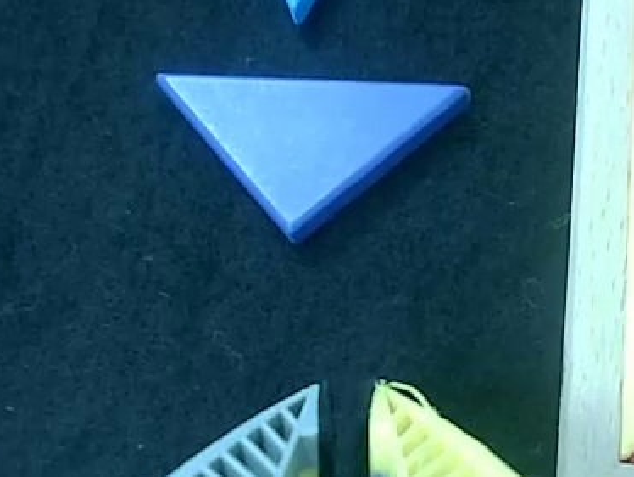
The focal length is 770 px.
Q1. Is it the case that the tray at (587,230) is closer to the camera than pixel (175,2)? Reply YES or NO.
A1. YES.

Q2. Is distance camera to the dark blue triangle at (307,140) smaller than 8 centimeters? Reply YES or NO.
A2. NO.

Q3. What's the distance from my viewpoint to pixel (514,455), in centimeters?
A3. I'd say 14.0 centimeters.

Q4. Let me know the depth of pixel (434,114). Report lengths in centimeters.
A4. Pixel (434,114) sits about 15.5 centimeters away.

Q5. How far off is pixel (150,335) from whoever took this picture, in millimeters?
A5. Looks like 158 millimeters.

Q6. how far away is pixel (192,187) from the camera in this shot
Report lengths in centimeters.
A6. Approximately 16.6 centimeters.

